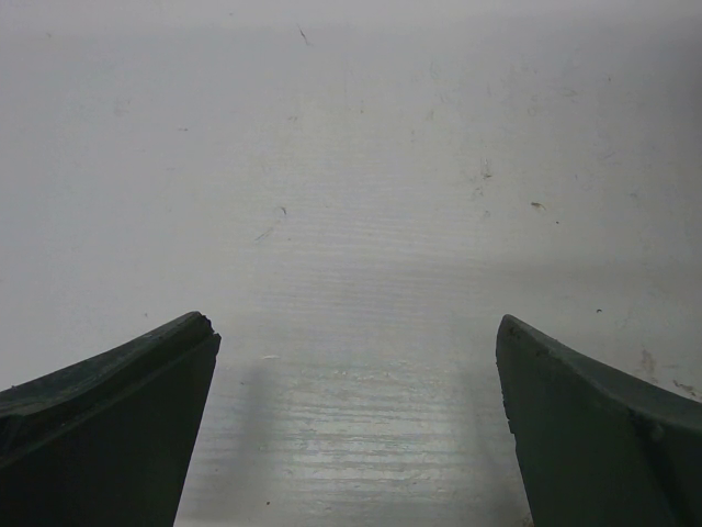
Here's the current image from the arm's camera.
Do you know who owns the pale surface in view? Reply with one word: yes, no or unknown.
Unknown
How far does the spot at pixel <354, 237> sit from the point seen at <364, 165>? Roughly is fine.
39 mm
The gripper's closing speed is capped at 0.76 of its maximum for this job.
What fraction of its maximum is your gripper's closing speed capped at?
My gripper's closing speed is capped at 0.76 of its maximum.
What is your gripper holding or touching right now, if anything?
Nothing can be seen between my gripper's fingers.
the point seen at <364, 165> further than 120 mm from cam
yep
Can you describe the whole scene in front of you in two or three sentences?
I see a pale, whitish-grey surface with small dark specks, scuffs and faint horizontal lines on it. Two dark gripper fingers reach in from the lower left and lower right. No separate object stands out on the surface.
